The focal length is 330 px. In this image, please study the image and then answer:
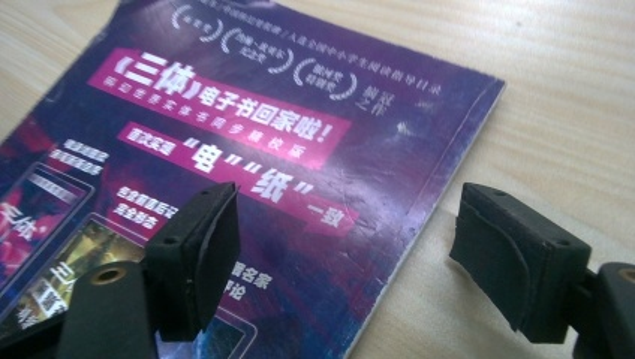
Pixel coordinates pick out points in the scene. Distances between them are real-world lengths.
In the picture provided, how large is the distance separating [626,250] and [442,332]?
0.060 meters

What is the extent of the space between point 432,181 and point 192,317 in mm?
85

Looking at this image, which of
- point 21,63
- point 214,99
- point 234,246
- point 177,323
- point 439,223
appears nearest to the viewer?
point 177,323

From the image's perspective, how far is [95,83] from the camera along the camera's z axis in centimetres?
16.1

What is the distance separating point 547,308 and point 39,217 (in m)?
0.178

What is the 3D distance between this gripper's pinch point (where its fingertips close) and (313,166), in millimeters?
18

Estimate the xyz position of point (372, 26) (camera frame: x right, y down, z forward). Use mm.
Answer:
(26, -72, 153)

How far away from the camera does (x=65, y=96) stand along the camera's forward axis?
16.1 centimetres

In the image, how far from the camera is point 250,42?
153mm

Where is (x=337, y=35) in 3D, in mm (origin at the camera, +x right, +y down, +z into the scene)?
(9, -65, 145)

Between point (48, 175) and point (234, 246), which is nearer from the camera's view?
point (234, 246)

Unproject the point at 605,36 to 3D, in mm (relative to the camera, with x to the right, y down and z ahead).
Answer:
(112, -55, 126)

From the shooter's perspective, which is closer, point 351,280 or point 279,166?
point 351,280

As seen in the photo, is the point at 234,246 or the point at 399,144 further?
the point at 399,144

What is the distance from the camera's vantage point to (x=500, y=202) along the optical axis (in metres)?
0.074

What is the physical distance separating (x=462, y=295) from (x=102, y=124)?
16.5 cm

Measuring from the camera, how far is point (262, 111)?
13.6 centimetres

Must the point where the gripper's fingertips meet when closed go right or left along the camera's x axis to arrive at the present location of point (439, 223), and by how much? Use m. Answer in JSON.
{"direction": "right", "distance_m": 0.033}

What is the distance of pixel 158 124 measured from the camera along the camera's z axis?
14.4cm

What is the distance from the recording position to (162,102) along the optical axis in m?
0.148

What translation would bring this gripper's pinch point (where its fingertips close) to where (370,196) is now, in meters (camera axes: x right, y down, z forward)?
(0.010, 0.000, 0.002)

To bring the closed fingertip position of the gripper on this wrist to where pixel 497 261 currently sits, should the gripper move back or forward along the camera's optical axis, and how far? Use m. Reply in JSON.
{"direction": "back", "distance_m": 0.040}

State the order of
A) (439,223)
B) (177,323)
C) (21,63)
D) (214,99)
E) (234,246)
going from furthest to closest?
(21,63), (214,99), (439,223), (234,246), (177,323)

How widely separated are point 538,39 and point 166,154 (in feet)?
0.524

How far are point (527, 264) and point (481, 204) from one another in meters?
0.018

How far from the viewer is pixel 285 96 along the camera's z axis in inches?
5.40

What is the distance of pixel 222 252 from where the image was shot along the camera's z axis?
80 mm
